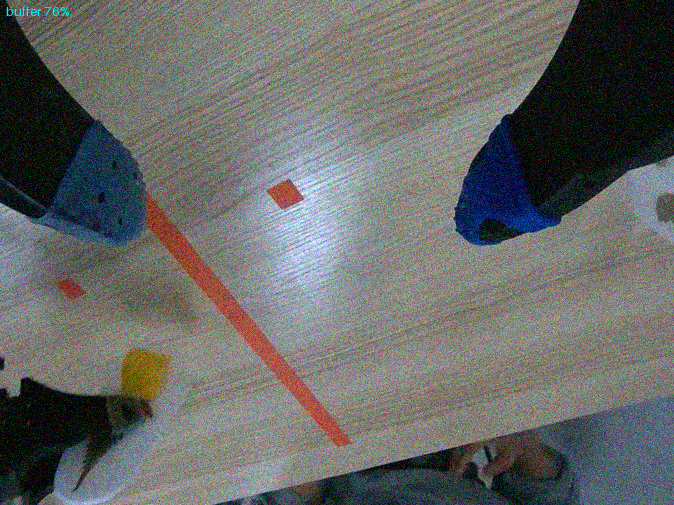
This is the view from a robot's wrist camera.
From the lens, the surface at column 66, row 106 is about 0.086m away.
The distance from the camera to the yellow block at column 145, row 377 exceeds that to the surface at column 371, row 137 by 0.048m.
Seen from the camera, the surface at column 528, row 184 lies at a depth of 0.088m.
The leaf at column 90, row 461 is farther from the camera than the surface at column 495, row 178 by 0.190m.
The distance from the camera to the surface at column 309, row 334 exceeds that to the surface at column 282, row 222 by 0.067m.
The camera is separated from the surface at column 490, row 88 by 0.263m.
